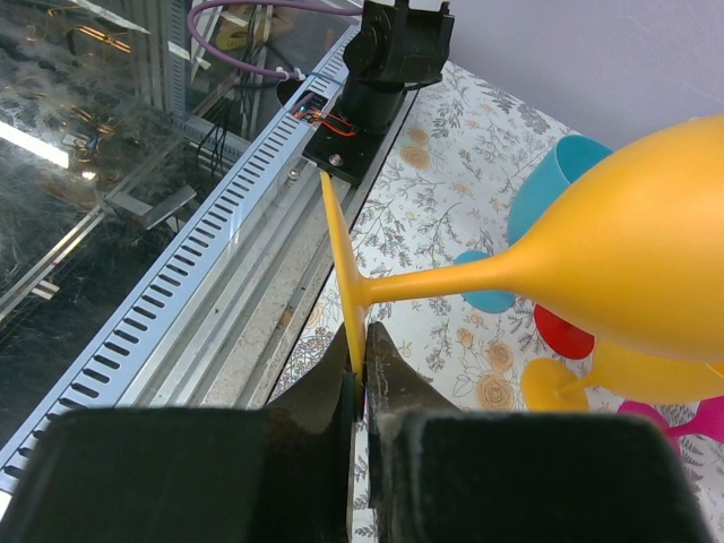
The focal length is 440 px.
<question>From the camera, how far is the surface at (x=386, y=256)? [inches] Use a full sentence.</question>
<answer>From where the picture was taken, the surface at (x=386, y=256) is about 17.3 inches away.</answer>
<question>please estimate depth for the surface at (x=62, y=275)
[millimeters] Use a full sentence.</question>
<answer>The surface at (x=62, y=275) appears at a camera distance of 326 millimeters.</answer>
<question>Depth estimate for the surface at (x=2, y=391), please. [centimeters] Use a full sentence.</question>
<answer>Seen from the camera, the surface at (x=2, y=391) lies at a depth of 27.8 centimeters.</answer>
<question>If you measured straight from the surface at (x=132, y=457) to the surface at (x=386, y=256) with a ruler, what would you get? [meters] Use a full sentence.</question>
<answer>Taking depth into account, the surface at (x=132, y=457) and the surface at (x=386, y=256) are 0.411 meters apart.</answer>
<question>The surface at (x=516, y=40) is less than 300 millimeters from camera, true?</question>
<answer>No.</answer>
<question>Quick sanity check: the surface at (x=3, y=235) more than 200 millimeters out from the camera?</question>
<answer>Yes.</answer>
